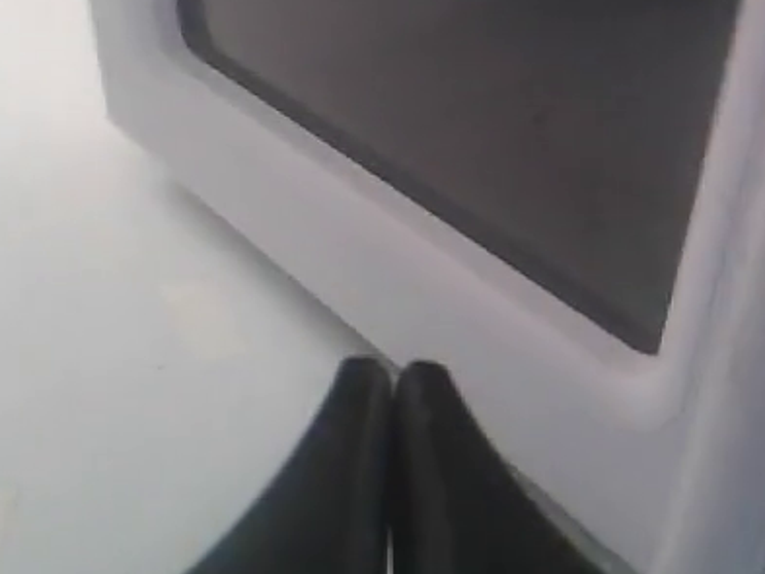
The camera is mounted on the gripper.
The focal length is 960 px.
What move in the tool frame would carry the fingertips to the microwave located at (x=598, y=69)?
0.048 m right, 0.021 m up, 0.105 m forward

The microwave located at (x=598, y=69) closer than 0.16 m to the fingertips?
Yes

